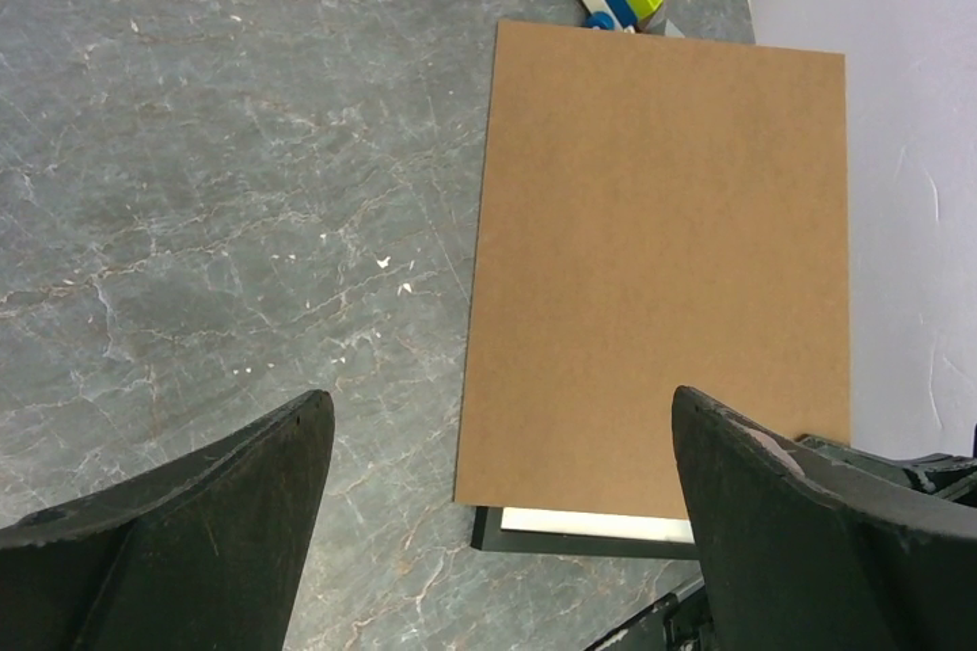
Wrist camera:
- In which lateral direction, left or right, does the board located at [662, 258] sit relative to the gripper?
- Right.
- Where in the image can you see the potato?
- Potato not found.
